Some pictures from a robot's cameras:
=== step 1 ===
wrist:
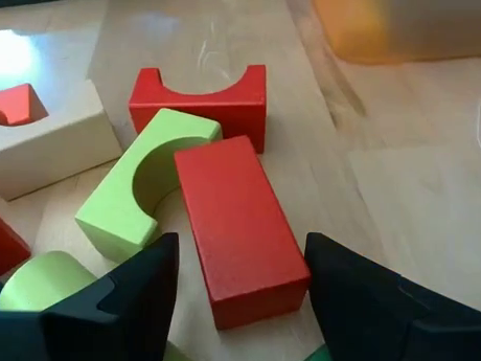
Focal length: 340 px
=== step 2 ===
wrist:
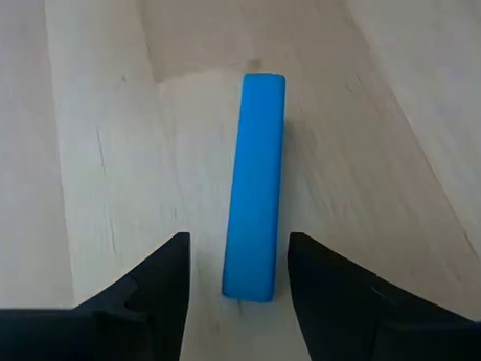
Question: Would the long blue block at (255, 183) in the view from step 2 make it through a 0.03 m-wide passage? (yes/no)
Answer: yes

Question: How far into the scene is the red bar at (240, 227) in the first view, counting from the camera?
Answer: 0.105 m

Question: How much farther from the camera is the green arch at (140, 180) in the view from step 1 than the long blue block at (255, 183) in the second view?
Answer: 0.026 m

